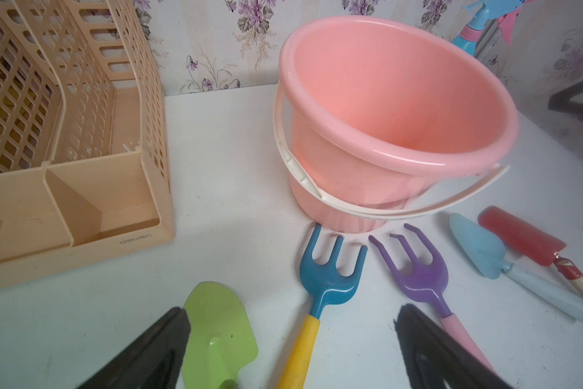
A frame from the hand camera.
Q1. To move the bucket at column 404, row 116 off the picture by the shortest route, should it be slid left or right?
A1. Right.

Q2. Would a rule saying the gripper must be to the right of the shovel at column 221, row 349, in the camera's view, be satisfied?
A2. Yes.

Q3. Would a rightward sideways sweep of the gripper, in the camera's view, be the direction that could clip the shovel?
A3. No.

